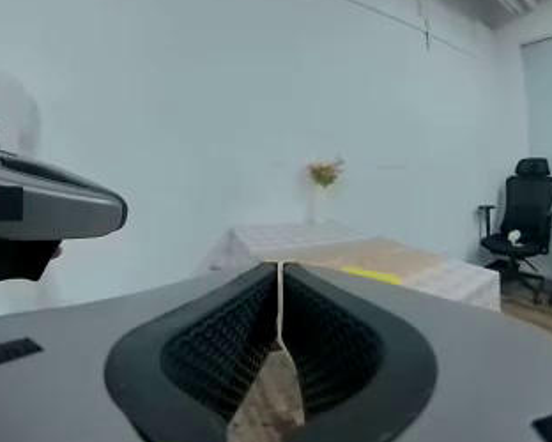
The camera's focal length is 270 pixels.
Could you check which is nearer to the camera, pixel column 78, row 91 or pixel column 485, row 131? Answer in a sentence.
When pixel column 78, row 91 and pixel column 485, row 131 are compared by distance to the camera, the closer is pixel column 78, row 91.
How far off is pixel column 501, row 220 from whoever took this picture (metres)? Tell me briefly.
The scene depth at pixel column 501, row 220 is 2.32 metres.
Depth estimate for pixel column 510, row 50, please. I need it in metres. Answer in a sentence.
The estimated depth of pixel column 510, row 50 from the camera is 1.77 metres.
